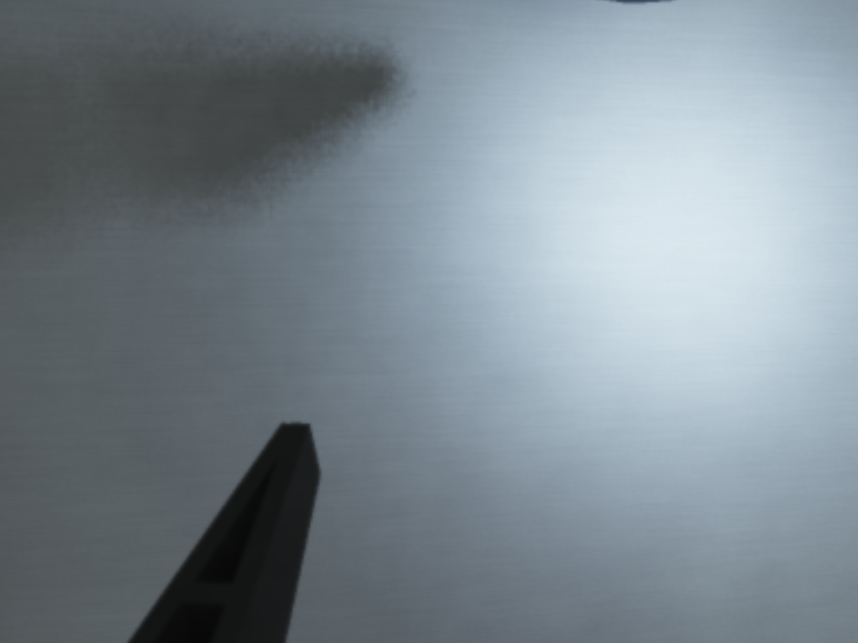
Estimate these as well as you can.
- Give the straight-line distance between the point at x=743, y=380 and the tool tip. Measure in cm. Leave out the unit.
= 14.1
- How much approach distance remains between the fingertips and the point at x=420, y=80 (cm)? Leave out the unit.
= 11.3
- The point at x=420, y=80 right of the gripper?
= No
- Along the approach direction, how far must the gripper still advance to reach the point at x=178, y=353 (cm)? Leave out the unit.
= 8.1
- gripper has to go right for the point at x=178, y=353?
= No
